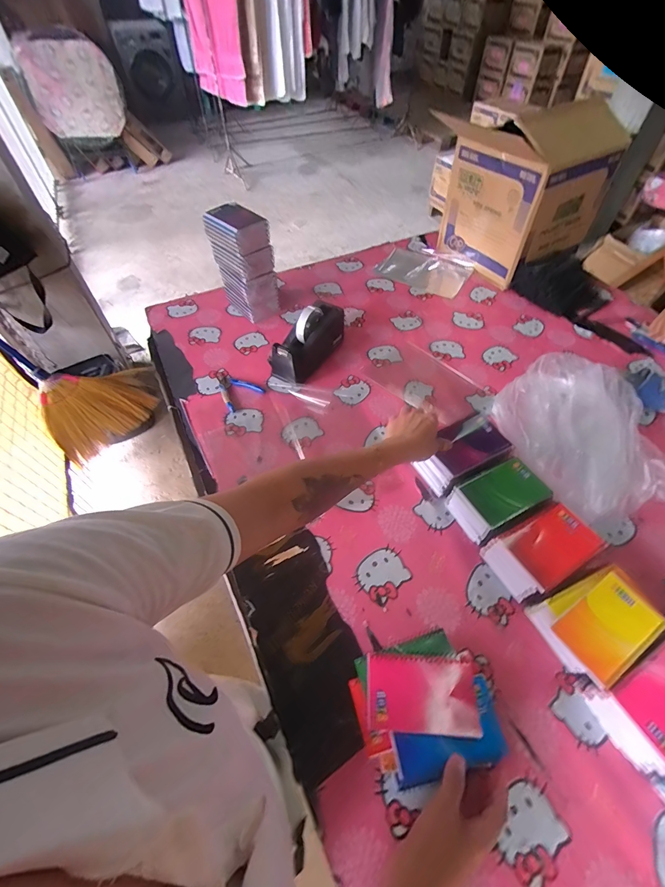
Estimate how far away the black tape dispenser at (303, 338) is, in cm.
83.8
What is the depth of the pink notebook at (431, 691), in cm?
46.2
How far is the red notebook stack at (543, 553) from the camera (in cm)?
56.6
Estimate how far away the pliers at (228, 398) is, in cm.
81.9
